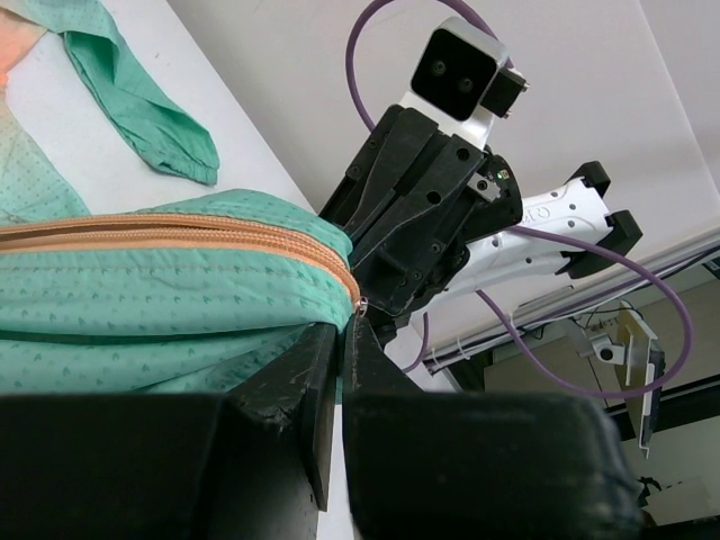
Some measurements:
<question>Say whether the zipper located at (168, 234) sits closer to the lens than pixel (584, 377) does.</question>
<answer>Yes</answer>
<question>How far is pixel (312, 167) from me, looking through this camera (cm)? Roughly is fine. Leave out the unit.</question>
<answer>80</answer>
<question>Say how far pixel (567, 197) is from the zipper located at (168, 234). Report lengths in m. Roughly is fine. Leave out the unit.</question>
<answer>0.41</answer>
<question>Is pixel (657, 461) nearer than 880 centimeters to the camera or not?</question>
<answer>Yes</answer>
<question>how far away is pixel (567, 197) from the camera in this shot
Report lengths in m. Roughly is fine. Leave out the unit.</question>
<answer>0.44</answer>
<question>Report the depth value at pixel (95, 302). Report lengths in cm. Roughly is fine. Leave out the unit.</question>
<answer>13</answer>
